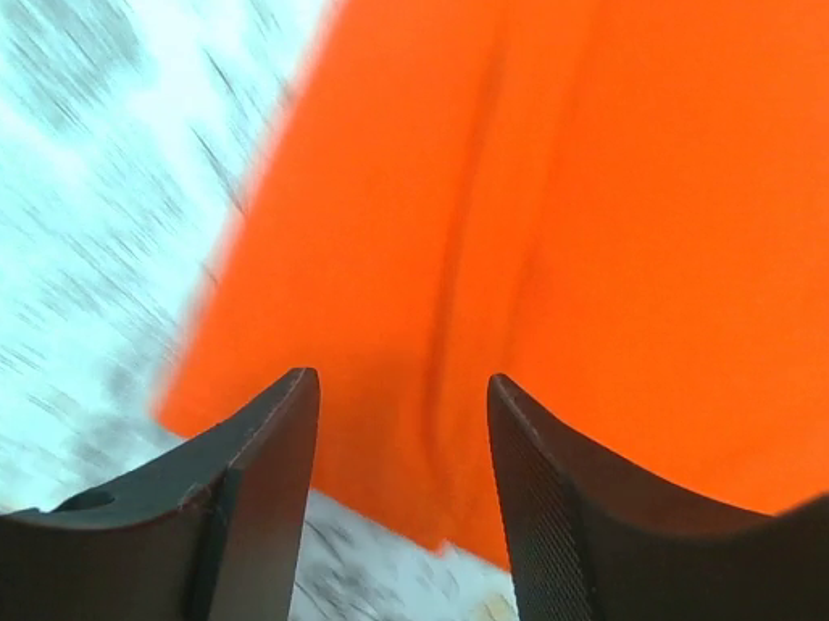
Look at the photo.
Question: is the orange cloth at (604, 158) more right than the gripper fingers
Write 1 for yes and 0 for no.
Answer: 1

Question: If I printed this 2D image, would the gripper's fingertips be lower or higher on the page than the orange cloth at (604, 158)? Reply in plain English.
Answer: In the 2D image, the gripper's fingertips appear lower than the orange cloth at (604, 158).

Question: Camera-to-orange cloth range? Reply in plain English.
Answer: The orange cloth has a depth from the camera of 215 millimetres.

